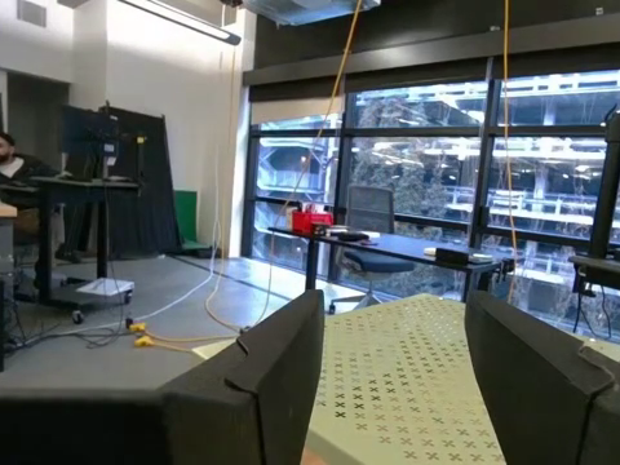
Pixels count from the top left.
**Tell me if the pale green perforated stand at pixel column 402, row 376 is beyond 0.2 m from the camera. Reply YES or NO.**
YES

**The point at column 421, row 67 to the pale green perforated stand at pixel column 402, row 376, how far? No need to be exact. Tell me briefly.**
Approximately 3.8 m.

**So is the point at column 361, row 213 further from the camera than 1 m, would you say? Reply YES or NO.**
YES

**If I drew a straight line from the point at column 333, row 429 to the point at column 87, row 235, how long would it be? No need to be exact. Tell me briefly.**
About 4.1 m.

